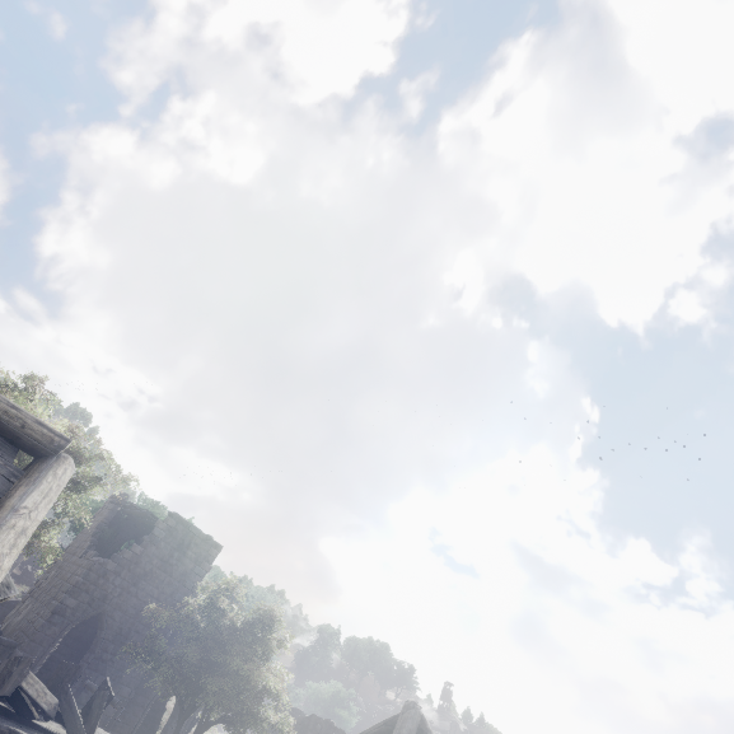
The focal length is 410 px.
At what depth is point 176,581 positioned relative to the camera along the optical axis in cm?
2288

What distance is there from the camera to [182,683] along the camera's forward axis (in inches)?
630

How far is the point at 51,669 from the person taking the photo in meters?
22.0

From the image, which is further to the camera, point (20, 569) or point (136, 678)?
point (20, 569)

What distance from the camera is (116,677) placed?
19.8m

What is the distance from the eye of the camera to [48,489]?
15.6ft

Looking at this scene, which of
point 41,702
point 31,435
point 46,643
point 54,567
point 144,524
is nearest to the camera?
point 31,435

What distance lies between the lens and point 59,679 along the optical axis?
27.6 feet

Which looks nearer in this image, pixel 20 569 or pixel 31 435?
pixel 31 435

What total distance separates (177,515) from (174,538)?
128 cm

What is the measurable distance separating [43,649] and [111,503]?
841 centimetres

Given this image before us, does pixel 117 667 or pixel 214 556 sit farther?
pixel 214 556

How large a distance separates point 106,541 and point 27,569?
1250 inches

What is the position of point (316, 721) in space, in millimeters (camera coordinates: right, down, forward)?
(-3247, 21962, 24146)

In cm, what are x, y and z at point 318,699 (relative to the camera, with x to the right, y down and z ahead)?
(-978, 6503, 7658)

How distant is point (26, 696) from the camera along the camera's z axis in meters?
6.46

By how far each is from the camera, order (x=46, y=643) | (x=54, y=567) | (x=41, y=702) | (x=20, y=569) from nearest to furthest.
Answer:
(x=41, y=702) → (x=46, y=643) → (x=54, y=567) → (x=20, y=569)

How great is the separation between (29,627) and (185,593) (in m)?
7.10

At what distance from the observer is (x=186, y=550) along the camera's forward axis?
23711 millimetres

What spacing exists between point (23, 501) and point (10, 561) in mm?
790

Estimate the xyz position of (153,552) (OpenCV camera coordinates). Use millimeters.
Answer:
(-12208, 10632, 22352)

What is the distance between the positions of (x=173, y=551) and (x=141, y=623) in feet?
12.3

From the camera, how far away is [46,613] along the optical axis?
18.8 metres
